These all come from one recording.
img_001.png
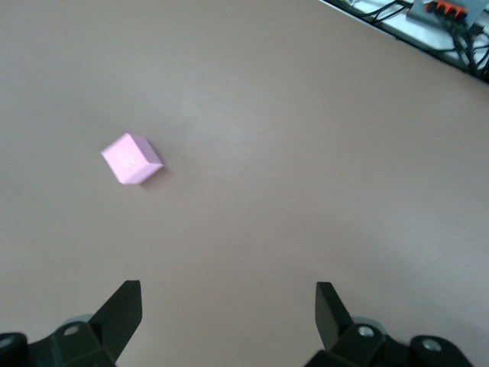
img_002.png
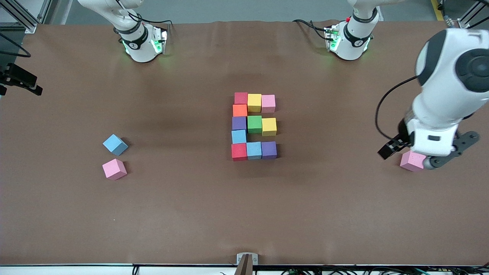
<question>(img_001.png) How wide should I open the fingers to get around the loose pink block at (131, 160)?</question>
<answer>0.083 meters</answer>
